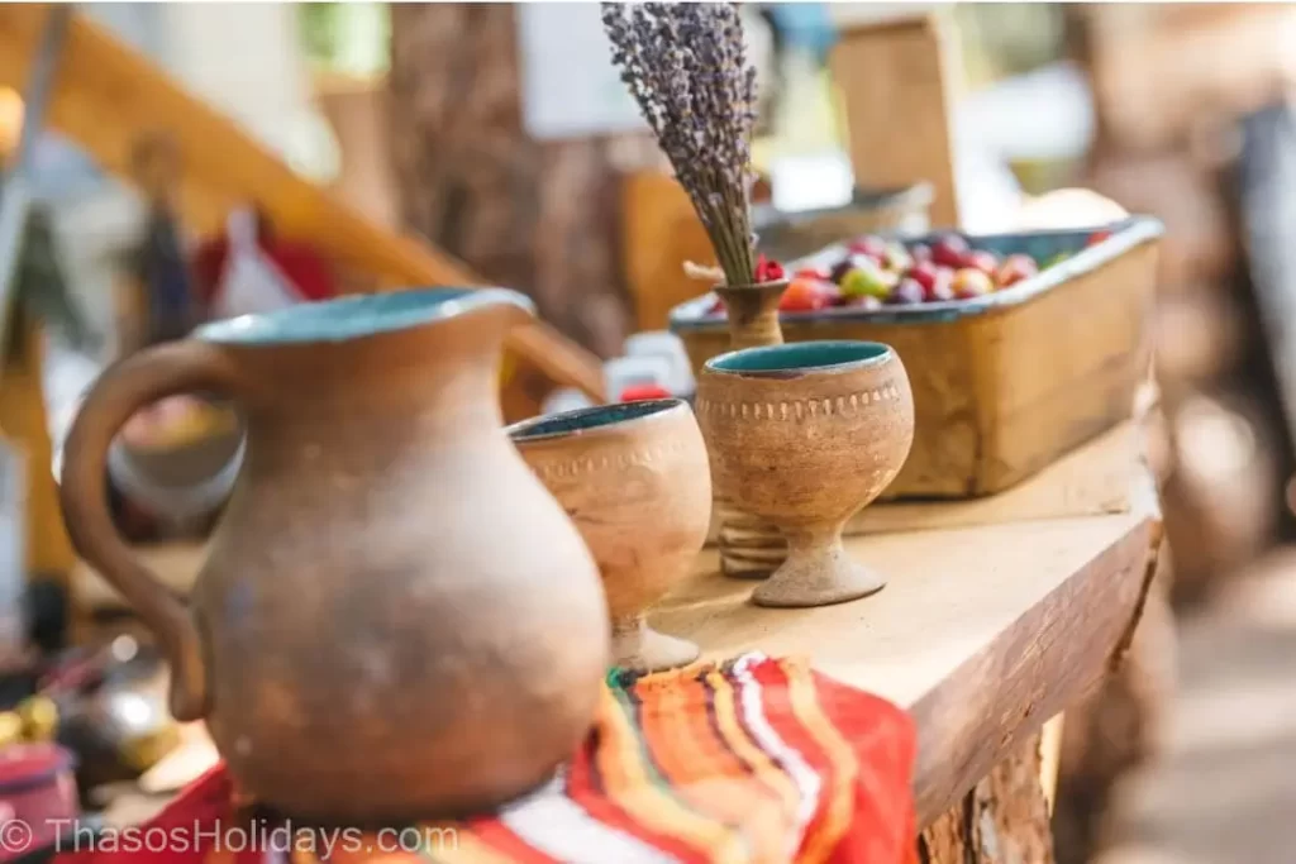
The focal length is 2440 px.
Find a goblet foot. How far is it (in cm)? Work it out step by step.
Position in the image: (816, 577)
Edges: (752, 592), (884, 580)
Size in pixels = sqrt((884 - 752)**2 + (592 - 580)**2) = 133 px
Actual size ~ 7.0 cm
Depth = focal length * actual size / size in pixels = 2440 * 7.0 / 133 = 128.4 cm
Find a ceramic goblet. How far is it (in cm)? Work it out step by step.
Position in the image: (630, 507)
Edges: (604, 407), (668, 666)
Size in pixels = sqrt((668 - 604)**2 + (666 - 407)**2) = 267 px
Actual size ~ 12.7 cm
Depth = focal length * actual size / size in pixels = 2440 * 12.7 / 267 = 116.1 cm
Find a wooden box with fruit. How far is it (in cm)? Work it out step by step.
Position in the image: (981, 340)
Edges: (670, 325), (1148, 348)
Size in pixels = sqrt((1148 - 670)**2 + (348 - 325)**2) = 479 px
Actual size ~ 30.7 cm
Depth = focal length * actual size / size in pixels = 2440 * 30.7 / 479 = 156.4 cm
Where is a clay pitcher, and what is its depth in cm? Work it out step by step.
Position in the image: (366, 561)
Edges: (253, 316), (479, 806)
Size in pixels = sqrt((479 - 253)**2 + (806 - 316)**2) = 540 px
Actual size ~ 22.8 cm
Depth = focal length * actual size / size in pixels = 2440 * 22.8 / 540 = 103.0 cm
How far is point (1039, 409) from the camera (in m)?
1.581
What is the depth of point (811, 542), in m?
1.293
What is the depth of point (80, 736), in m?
1.669
